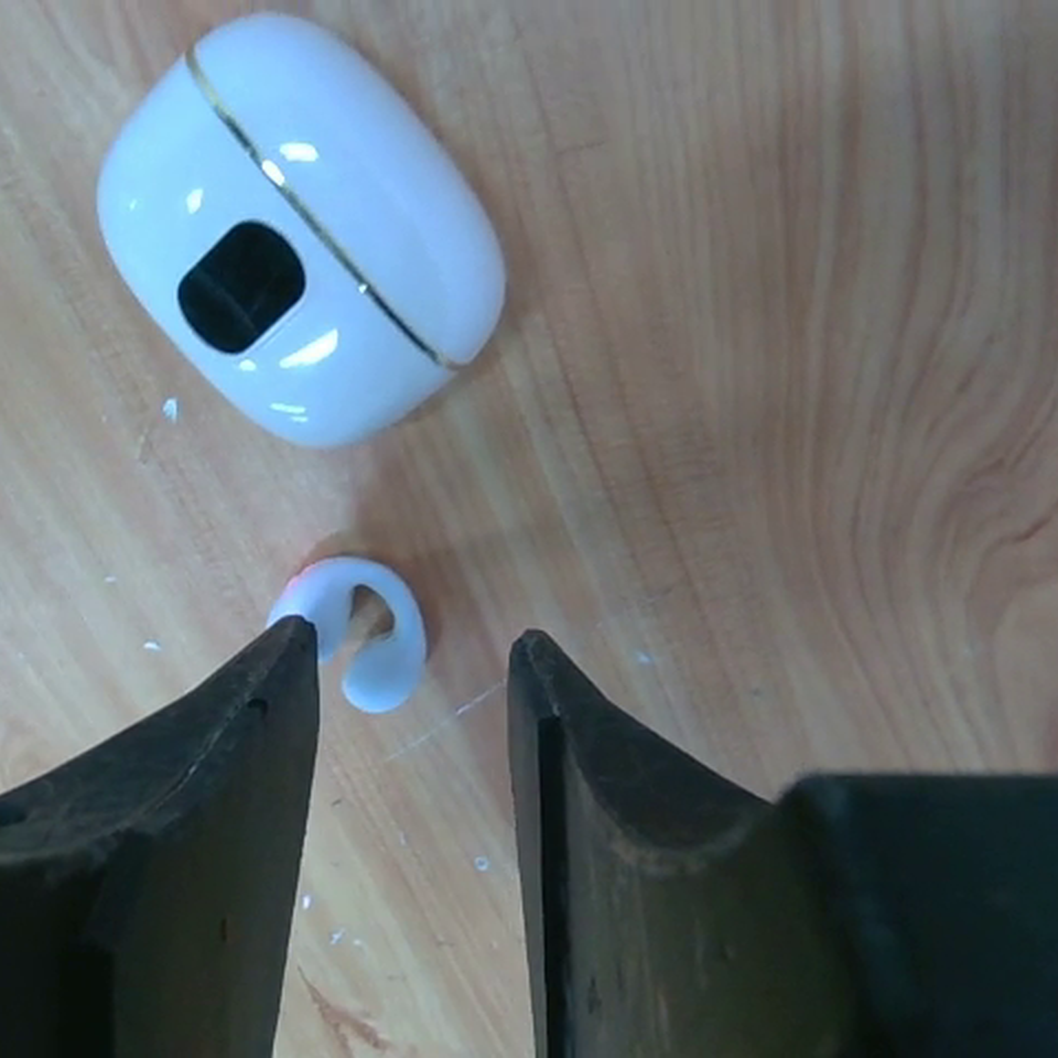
Operator: Does a 10 cm opening suffice to grasp the charging case across its width?
Robot: yes
Operator: From where the camera stands, is the charging case or the earbud at (382, 682) closer?
Robot: the charging case
